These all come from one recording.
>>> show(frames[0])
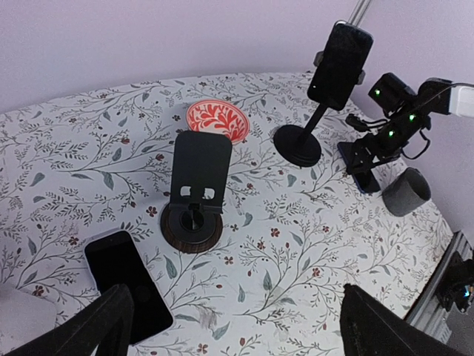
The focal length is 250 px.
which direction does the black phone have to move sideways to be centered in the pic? right
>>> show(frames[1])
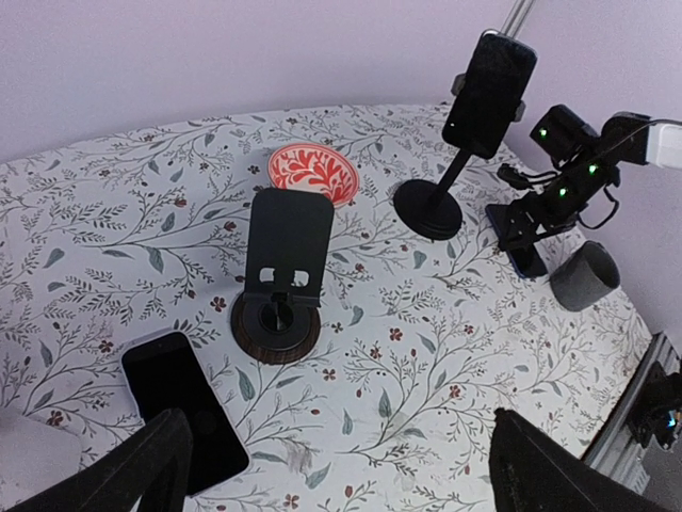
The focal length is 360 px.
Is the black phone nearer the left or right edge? left
